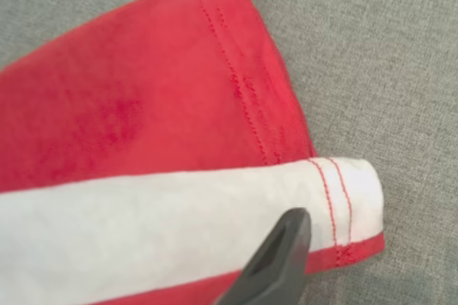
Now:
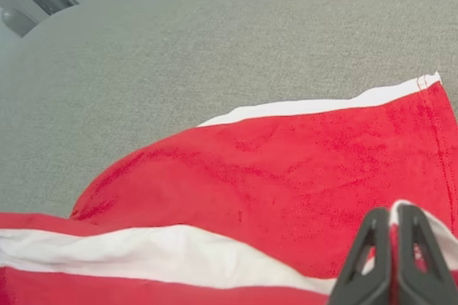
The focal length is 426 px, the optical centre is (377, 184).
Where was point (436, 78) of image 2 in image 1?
moved
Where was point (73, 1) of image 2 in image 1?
out of view
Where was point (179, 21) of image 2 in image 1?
out of view
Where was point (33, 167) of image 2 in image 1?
out of view
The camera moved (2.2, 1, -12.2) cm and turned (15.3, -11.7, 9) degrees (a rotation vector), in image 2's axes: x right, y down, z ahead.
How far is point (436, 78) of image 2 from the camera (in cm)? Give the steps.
Match in image 1: it moved, so can't triangulate
Estimated depth ≈ 33.2 cm
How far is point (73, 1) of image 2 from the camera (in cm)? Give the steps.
Match in image 1: out of view, so can't triangulate
Estimated depth ≈ 96.8 cm
